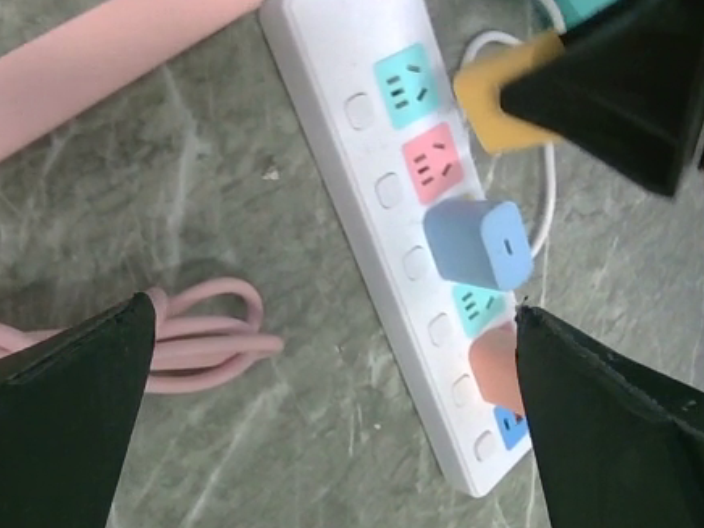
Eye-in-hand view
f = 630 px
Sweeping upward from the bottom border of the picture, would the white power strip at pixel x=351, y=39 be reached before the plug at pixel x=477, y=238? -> no
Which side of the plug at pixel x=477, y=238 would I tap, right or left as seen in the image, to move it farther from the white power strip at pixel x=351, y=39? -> left
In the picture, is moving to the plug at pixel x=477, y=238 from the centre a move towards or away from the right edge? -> towards
